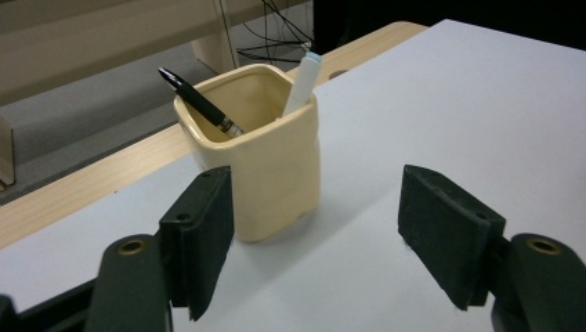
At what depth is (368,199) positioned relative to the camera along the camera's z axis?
279 millimetres

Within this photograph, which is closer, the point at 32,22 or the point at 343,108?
the point at 343,108

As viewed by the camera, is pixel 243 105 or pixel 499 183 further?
pixel 499 183

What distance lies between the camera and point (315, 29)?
4.699 feet

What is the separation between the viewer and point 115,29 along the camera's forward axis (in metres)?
1.272

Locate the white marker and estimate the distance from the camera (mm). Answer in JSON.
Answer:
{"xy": [304, 79], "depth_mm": 182}

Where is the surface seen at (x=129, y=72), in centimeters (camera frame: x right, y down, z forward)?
(-113.4, -64.9, 206.5)

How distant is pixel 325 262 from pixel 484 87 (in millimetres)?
321

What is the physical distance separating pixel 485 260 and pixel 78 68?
5.279ft

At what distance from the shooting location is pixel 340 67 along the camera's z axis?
1.632 feet

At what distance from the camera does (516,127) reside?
0.330m

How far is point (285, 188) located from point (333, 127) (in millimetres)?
162

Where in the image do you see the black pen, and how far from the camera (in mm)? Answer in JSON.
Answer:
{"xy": [196, 100], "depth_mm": 212}

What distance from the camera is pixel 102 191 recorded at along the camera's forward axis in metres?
0.343

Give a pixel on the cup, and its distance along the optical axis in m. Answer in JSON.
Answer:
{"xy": [256, 159], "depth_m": 0.185}

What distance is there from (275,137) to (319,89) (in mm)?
255

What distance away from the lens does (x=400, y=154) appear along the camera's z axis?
1.046 feet

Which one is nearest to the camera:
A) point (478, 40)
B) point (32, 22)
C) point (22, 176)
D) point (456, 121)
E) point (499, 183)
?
point (499, 183)

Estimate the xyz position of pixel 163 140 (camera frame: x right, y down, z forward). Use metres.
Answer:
(-0.173, -0.035, 0.401)

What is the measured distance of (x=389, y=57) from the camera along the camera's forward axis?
461 mm
